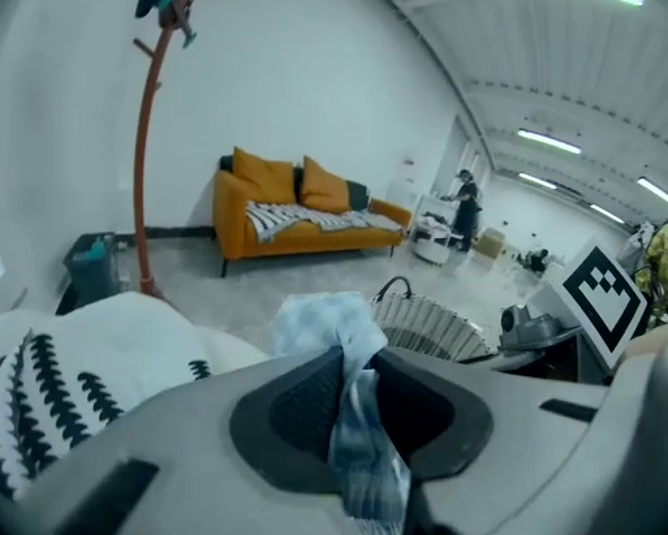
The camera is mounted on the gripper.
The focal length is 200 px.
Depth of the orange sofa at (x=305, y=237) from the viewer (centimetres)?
119.1
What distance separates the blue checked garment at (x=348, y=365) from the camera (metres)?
0.102
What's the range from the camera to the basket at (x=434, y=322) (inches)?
24.3
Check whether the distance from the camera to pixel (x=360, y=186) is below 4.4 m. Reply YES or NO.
YES
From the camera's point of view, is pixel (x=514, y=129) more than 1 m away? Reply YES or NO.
YES
